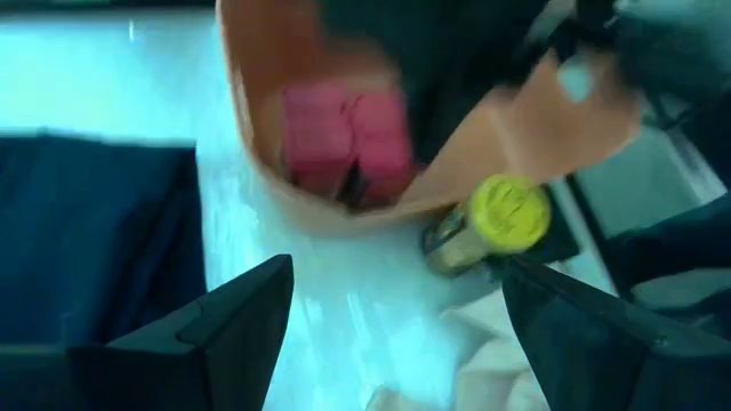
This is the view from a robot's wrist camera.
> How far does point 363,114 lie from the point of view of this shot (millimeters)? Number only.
261
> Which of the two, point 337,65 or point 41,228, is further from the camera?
point 337,65
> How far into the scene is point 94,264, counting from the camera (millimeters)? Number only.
231
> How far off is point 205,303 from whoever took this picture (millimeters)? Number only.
72
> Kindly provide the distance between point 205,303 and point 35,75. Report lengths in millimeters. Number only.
372
